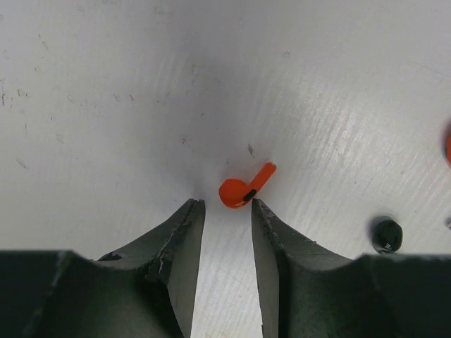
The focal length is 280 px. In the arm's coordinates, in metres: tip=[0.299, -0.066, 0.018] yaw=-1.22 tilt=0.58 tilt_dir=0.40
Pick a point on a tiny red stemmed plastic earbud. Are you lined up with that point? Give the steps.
Tiny red stemmed plastic earbud: at (235, 193)
Spot straight below the gripper: (226, 204)
Error right in the image: about 0.006 m
Error up in the image: about 0.006 m
Image right, in the arm's axes = (cos(yaw), sin(yaw)) = (cos(-1.22), sin(-1.22)) = (0.344, -0.939)
Image up, in the arm's axes = (-sin(yaw), cos(yaw)) = (0.939, 0.344)
Move = error right * image right + error up * image up = 0.006 * (0.344, -0.939) + 0.006 * (0.939, 0.344) = (0.008, -0.004) m
New position = tip + move = (0.299, -0.066) + (0.008, -0.004) = (0.307, -0.070) m
Distance to move = sqrt(0.008^2 + (-0.004)^2) = 0.009 m
Lined up (within 0.02 m)? 0.009 < 0.02, so yes
